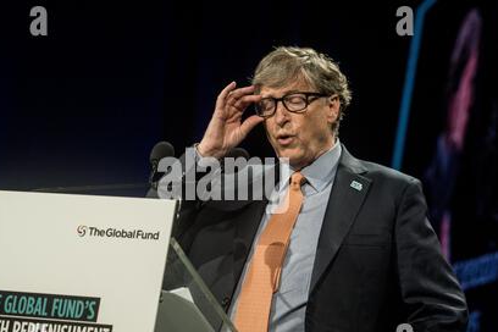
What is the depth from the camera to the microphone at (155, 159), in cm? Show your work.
Edges: (171, 143), (148, 182)
Real span across the line of sight ≈ 13.4 cm
Span in the image = √((171 − 148)² + (182 − 143)²) = 45 px
Focal length ≈ 1490 px
Depth = focal length × real span / span in the image = 1490 × 13.4 / 45 = 443.7 cm
